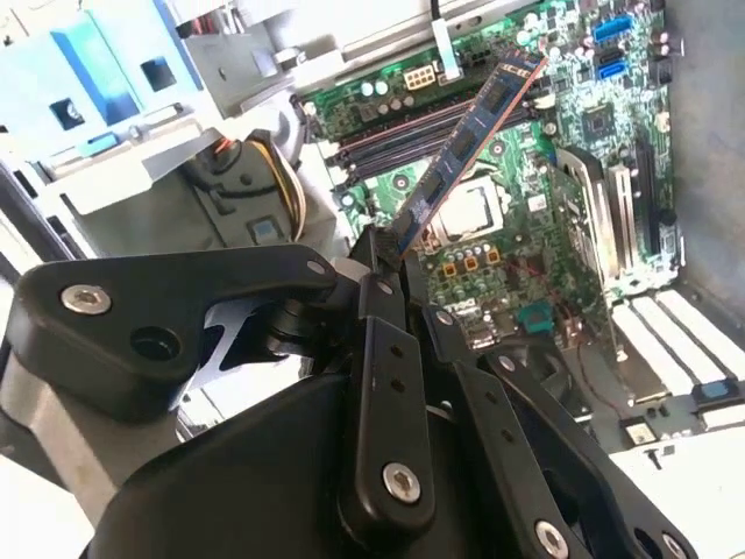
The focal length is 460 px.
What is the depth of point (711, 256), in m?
0.34
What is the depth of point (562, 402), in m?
0.29
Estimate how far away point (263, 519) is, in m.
0.06
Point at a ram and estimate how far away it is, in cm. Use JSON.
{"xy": [466, 144], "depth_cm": 14.4}
